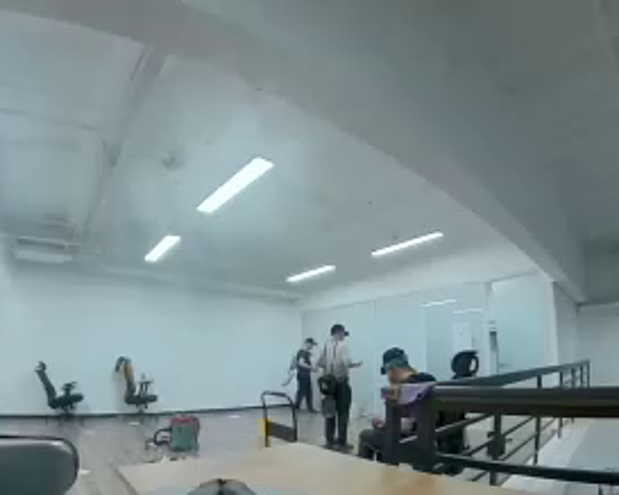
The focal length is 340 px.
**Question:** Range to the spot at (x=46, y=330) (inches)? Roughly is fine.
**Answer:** 173 in

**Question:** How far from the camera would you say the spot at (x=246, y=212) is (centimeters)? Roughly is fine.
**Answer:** 533 cm

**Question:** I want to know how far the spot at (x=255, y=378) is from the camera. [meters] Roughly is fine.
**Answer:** 6.24 m

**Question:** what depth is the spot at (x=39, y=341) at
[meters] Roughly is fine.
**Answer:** 4.26 m

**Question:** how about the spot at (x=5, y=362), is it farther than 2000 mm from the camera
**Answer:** yes

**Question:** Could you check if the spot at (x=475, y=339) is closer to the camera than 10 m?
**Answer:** yes

